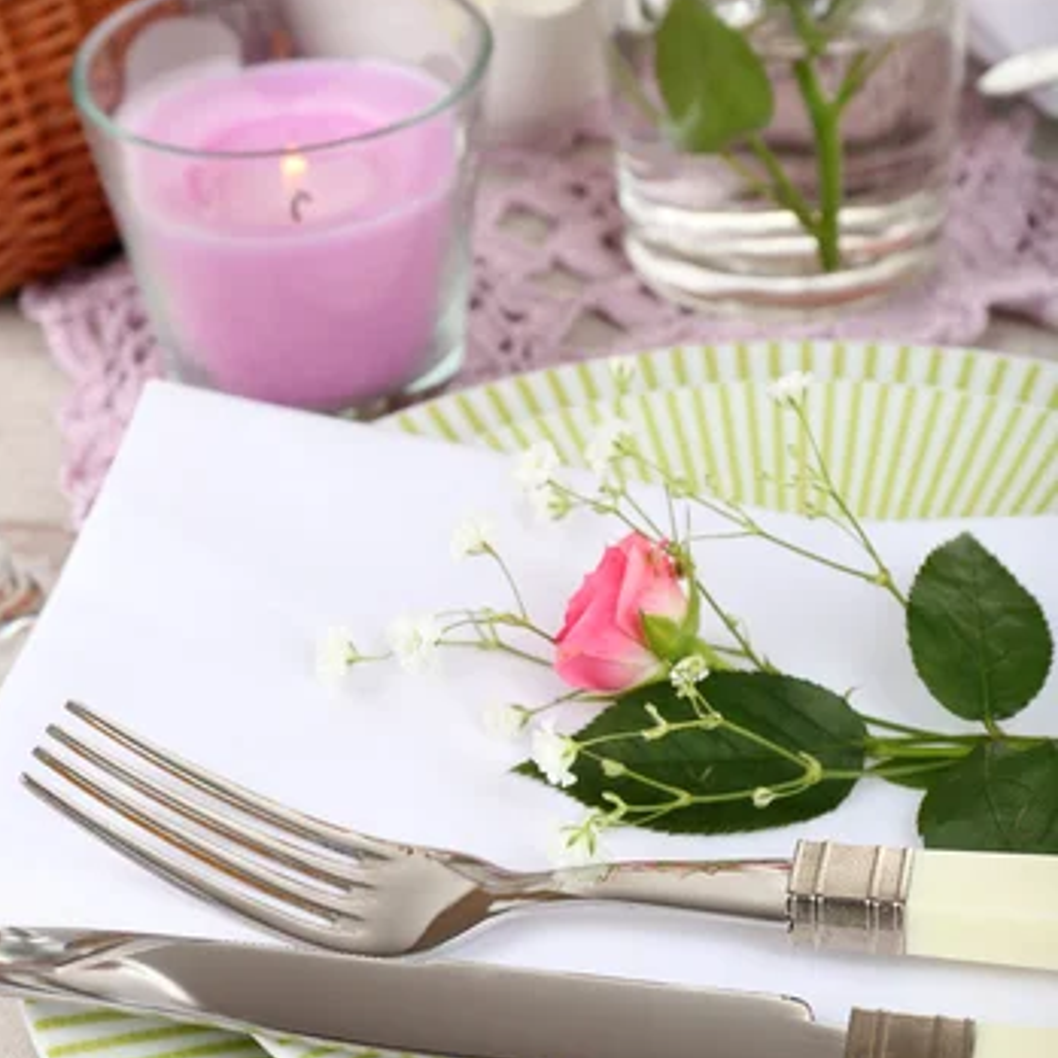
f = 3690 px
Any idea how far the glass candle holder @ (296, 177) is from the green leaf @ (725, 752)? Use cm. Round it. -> 17 centimeters
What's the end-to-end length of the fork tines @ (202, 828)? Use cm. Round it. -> 5 centimeters
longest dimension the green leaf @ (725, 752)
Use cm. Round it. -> 5 centimeters
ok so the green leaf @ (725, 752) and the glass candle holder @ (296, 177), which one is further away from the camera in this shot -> the glass candle holder
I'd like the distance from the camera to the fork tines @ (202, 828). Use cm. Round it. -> 55 centimeters
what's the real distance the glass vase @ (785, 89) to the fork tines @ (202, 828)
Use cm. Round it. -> 22 centimeters
